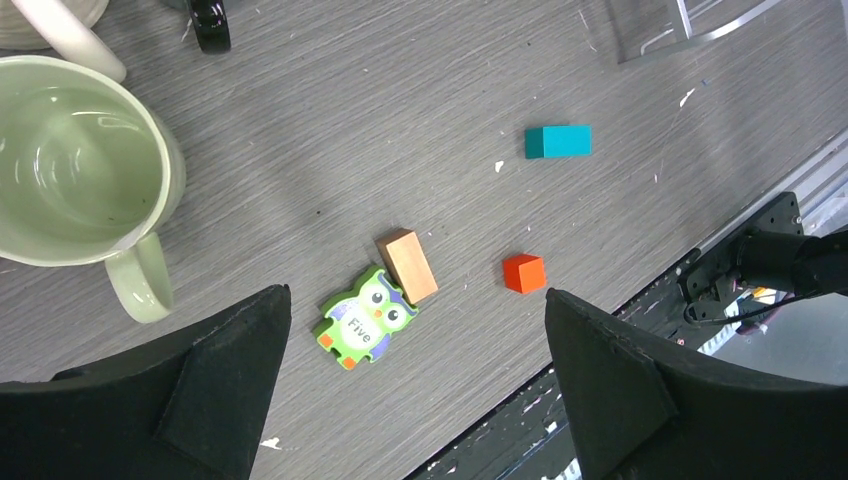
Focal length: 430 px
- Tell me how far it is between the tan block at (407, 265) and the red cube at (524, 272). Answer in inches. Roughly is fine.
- Approximately 4 inches.
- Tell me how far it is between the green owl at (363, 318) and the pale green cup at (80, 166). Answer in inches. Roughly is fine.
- Approximately 8 inches.
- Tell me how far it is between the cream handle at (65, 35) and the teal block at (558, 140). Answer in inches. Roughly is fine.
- Approximately 12 inches.
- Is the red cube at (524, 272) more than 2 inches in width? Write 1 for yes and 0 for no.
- 0
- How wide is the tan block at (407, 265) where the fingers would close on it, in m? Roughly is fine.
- Somewhere near 0.03 meters.
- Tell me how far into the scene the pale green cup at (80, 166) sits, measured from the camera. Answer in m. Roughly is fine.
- Roughly 0.25 meters from the viewpoint.
